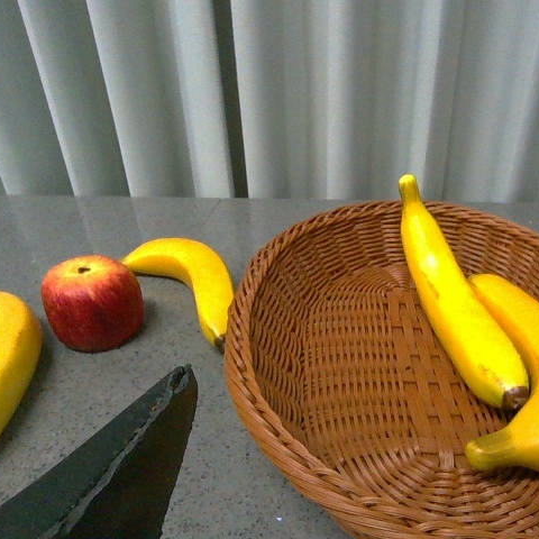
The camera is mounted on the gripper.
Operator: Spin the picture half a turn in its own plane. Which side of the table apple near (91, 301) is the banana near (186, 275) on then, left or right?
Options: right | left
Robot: left
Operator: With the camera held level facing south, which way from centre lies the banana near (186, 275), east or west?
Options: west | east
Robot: east
